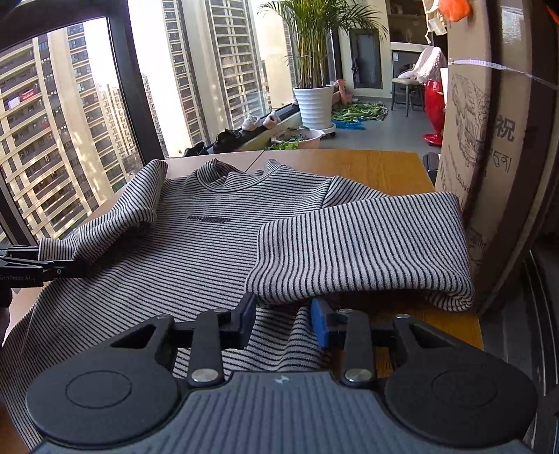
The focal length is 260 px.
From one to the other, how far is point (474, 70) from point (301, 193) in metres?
0.424

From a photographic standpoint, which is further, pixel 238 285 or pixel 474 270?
pixel 474 270

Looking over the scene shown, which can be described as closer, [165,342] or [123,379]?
[123,379]

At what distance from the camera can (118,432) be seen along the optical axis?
3.1 cm

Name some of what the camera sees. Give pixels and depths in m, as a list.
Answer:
- tall cardboard box (489, 157): 0.365 m
- sweater (196, 244): 0.233 m
- table (384, 168): 0.337 m

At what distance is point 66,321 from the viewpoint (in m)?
0.157

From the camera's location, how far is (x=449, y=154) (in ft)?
1.918

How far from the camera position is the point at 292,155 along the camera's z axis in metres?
0.407

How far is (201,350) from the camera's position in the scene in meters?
0.067

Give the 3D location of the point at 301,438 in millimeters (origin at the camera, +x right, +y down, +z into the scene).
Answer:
(4, 36, 36)

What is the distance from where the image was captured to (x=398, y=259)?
0.136 m

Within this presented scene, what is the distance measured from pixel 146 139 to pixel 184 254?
987 mm

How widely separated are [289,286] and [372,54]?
13.069 feet

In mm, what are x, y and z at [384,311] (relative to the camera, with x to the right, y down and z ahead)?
(66, 48, 152)

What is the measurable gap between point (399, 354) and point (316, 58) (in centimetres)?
212.0

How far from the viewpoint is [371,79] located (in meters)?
3.090

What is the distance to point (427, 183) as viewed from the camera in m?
0.292

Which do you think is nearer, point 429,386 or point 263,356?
point 429,386
